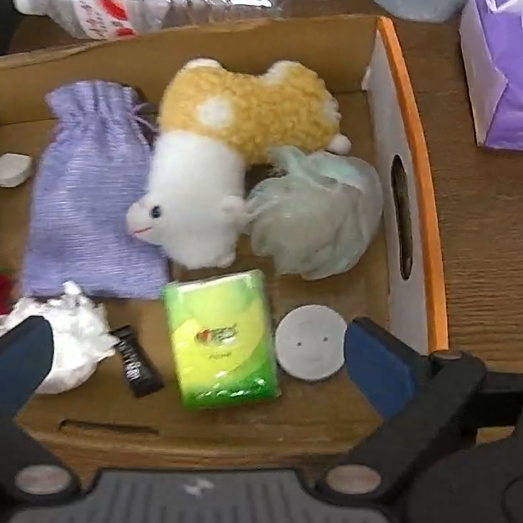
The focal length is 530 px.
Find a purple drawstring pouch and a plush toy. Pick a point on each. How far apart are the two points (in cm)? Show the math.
Purple drawstring pouch: pixel (94, 160), depth ≈ 30.0 cm
Plush toy: pixel (221, 122), depth ≈ 28.4 cm
Gap in the image plane ≈ 7.5 cm
Depth gap = 30.0 - 28.4 = 1.6 cm
Distance = sqrt(gap in the image plane^2 + depth gap^2) = sqrt(7.5^2 + 1.6^2) = 7.7 cm
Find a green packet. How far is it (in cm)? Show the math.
Location: (221, 333)
Opposite edges: (212, 279), (231, 404)
Span in the image = sqrt((231 - 212)^2 + (404 - 279)^2) = 126 px
True span ≈ 6.4 cm
Depth = focal length * true span / span in the image = 530 * 6.4 / 126 = 26.9 cm
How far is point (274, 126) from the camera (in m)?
0.285
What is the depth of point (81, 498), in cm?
5.3
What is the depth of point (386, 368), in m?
0.110
